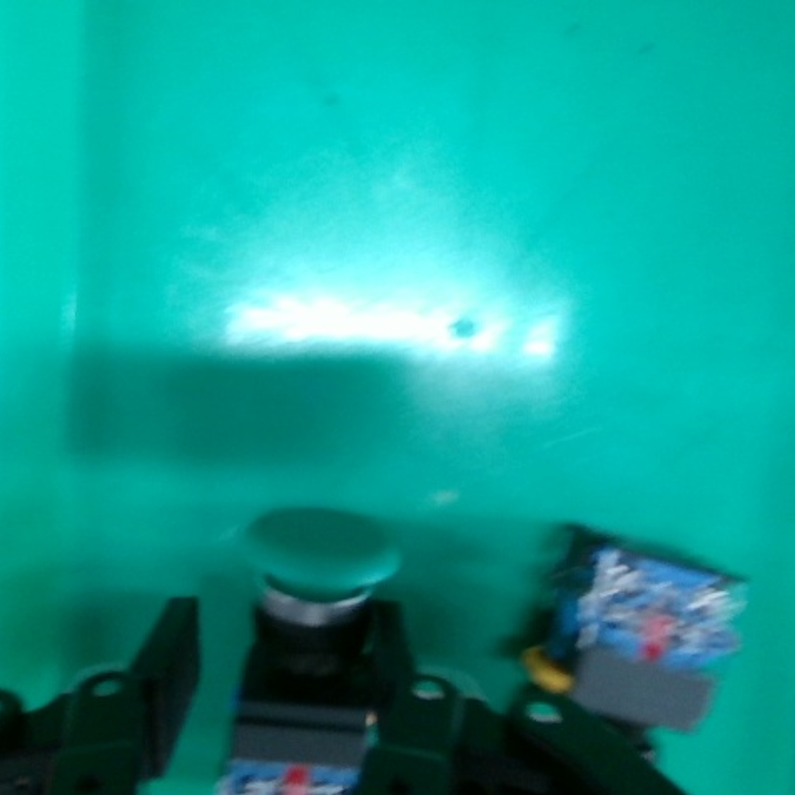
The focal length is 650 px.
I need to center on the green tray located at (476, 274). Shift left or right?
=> right
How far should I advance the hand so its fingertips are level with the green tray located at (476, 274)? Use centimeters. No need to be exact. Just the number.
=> 2
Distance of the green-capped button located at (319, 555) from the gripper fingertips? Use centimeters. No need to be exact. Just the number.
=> 3
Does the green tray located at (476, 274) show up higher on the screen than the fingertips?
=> yes
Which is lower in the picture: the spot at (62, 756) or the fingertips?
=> the spot at (62, 756)
